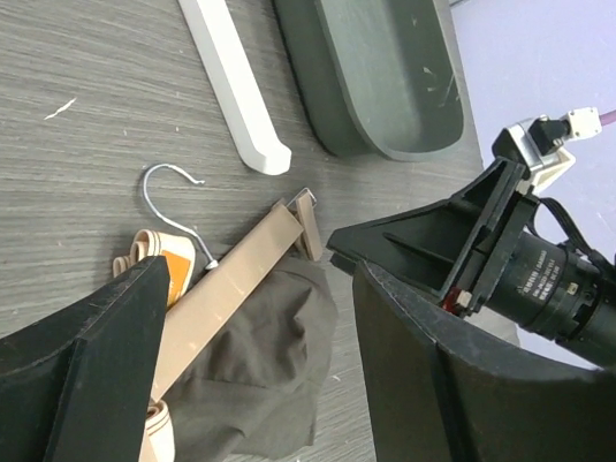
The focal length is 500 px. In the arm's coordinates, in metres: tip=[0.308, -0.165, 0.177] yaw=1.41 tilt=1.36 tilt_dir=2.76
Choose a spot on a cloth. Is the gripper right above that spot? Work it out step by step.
Cloth: pixel (240, 399)
Going straight down, the gripper lands at: (34, 331)
Error right in the image ~ 0.109 m
Error up in the image ~ -0.031 m
Image right, in the arm's axes = (cos(yaw), sin(yaw)) = (cos(1.41), sin(1.41)) = (0.160, 0.987)
Image up, in the arm's axes = (-sin(yaw), cos(yaw)) = (-0.987, 0.160)
Move = error right * image right + error up * image up = 0.109 * (0.160, 0.987) + (-0.031) * (-0.987, 0.160) = (0.048, 0.103) m
Target = tip + move = (0.308, -0.165) + (0.048, 0.103) = (0.356, -0.062) m
Length of the move = sqrt(0.048**2 + 0.103**2) = 0.114 m
Lined up (within 0.02 m)? 0.114 >= 0.02, so no
